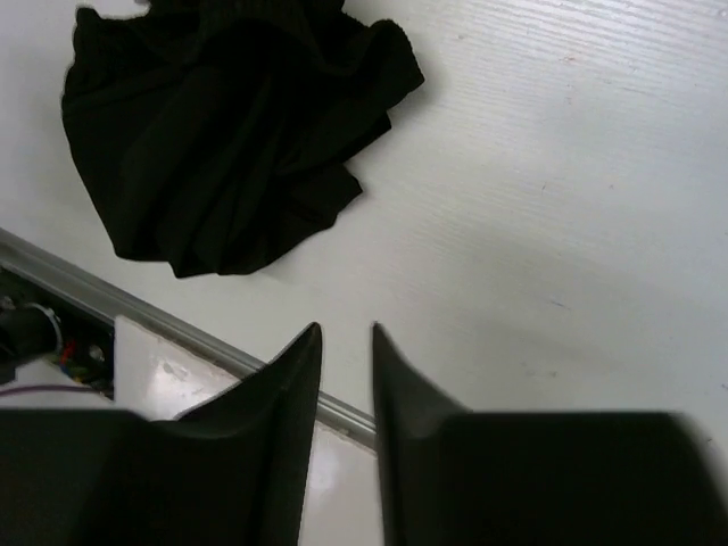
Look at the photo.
* **sensor-to-pixel (98, 100) distance:** 31.9 cm
* **sensor-to-pixel (353, 29) distance:** 27.7 cm
* **sensor-to-pixel (55, 397) distance:** 56.9 cm
* **sensor-to-pixel (85, 361) distance:** 51.9 cm
* **sensor-to-pixel (590, 43) distance:** 24.5 cm
* **sensor-to-pixel (135, 170) distance:** 28.3 cm
* **pixel (701, 512) camera depth:** 2.9 cm
